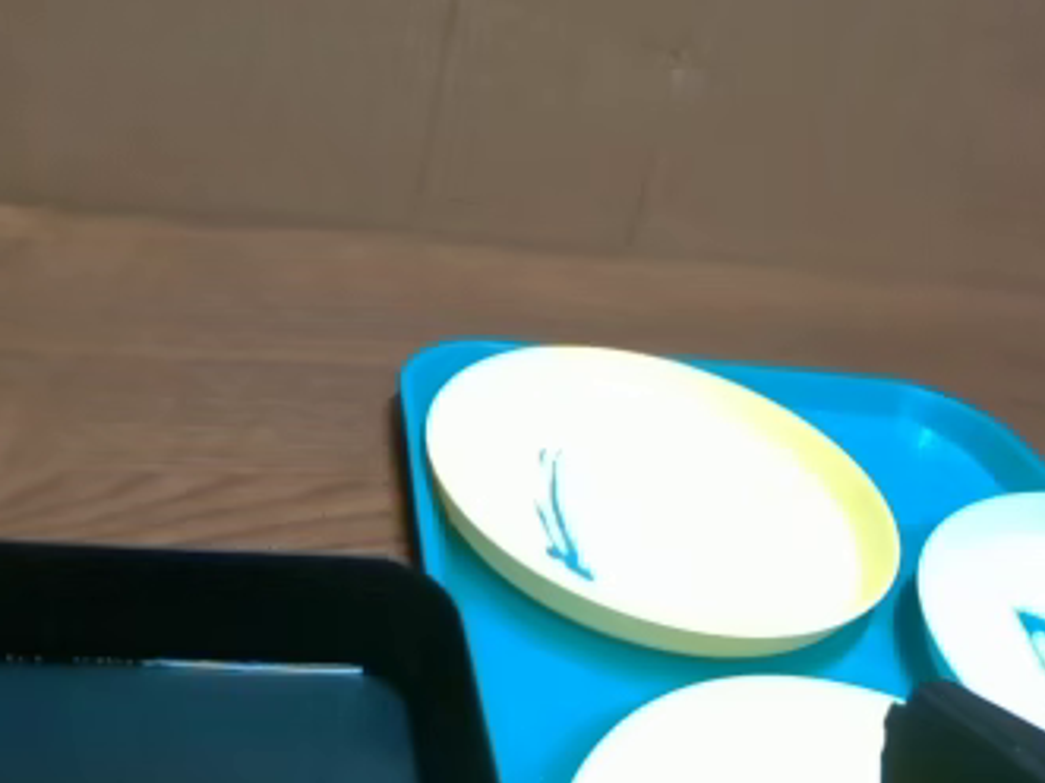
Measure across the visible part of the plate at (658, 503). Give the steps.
Physical size ≈ 18.3 cm
Opposite edges: (428, 426), (892, 581)
Size in pixels = sqrt((892 - 428)^2 + (581 - 426)^2) = 489 px
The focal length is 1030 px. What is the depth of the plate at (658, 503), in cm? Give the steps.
Distance from the camera = focal length * physical size / size in pixels = 1030 * 18.3 / 489 = 38.5 cm
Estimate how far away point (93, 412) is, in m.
0.42
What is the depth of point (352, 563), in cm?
29.8
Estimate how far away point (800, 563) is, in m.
0.40
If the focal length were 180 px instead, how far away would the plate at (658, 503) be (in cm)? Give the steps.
Distance from the camera = focal length * physical size / size in pixels = 180 * 18.3 / 489 = 6.7 cm
